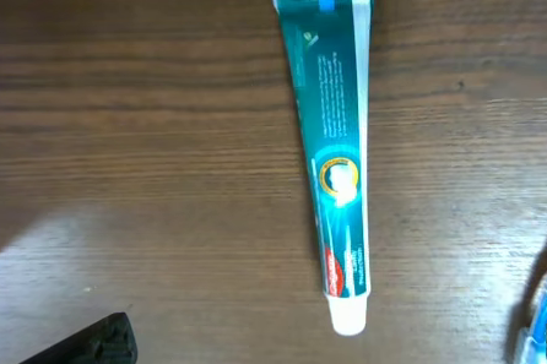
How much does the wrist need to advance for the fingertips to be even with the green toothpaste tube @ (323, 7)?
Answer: 0.080 m
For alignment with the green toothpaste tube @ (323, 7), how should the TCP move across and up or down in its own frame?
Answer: 0.002 m to the left, 0.071 m up
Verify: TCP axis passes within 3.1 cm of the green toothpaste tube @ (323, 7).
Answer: no
